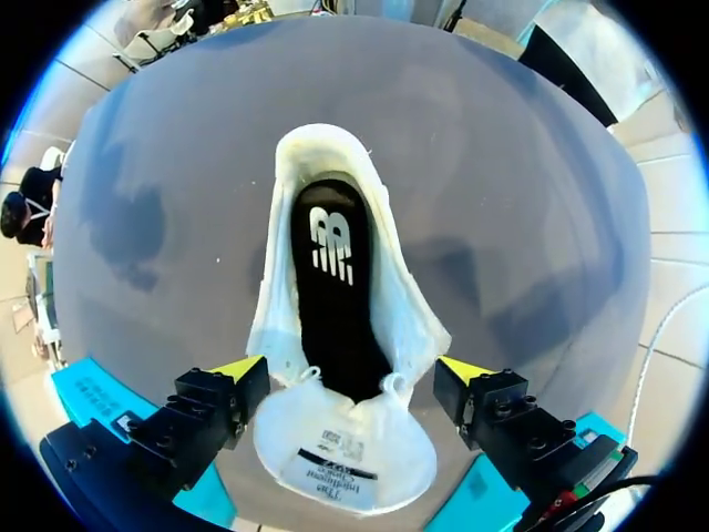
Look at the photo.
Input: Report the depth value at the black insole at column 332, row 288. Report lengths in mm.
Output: 174
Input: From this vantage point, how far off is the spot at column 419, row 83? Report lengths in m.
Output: 0.203
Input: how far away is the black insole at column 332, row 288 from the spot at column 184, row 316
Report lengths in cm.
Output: 19.1
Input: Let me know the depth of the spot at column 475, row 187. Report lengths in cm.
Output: 21.0
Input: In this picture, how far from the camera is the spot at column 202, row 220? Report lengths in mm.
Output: 213
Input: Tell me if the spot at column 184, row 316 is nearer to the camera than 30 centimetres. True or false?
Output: True.
